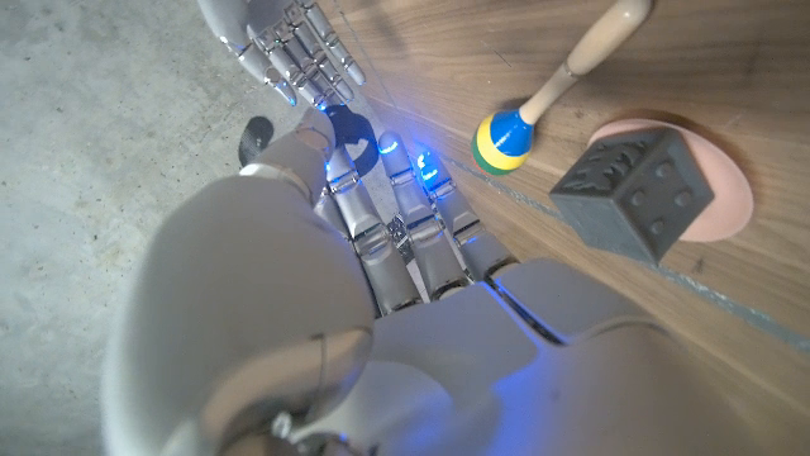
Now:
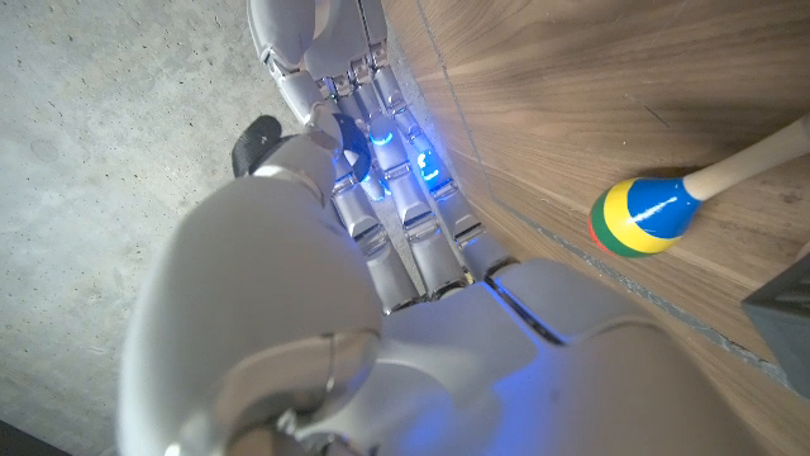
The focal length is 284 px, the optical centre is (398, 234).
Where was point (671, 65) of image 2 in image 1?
[501, 17]
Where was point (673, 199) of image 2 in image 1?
[516, 126]
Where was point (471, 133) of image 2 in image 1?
[381, 80]
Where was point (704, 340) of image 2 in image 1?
[563, 225]
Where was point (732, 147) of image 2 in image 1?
[546, 81]
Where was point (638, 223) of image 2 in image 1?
[498, 148]
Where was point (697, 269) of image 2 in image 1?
[549, 174]
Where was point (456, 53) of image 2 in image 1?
[348, 0]
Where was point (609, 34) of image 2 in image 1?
out of view
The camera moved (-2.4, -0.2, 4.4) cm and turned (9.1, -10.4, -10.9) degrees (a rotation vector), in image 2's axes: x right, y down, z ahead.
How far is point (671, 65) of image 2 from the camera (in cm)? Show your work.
Match in image 1: (501, 17)
Lens distortion: small, but non-square pixels can throw off triangulation
Depth ≈ 17.5 cm
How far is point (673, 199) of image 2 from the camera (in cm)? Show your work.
Match in image 1: (516, 126)
Lens distortion: small, but non-square pixels can throw off triangulation
Depth ≈ 18.3 cm
